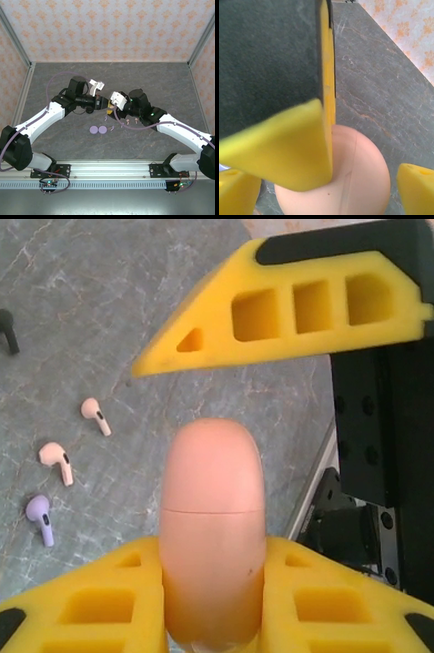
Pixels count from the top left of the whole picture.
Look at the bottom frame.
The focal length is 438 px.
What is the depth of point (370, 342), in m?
0.093
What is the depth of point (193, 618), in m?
0.074
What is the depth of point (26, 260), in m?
0.341
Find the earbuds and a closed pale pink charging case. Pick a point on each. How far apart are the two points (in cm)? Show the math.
Earbuds: at (58, 457), depth ~ 29.8 cm
Closed pale pink charging case: at (212, 479), depth ~ 7.8 cm
Difference across the image ~ 10.6 cm
Depth difference = 29.8 - 7.8 = 22.0 cm
Straight-line distance = sqrt(difference across the image**2 + depth difference**2) = sqrt(10.6**2 + 22.0**2) = 24.4 cm
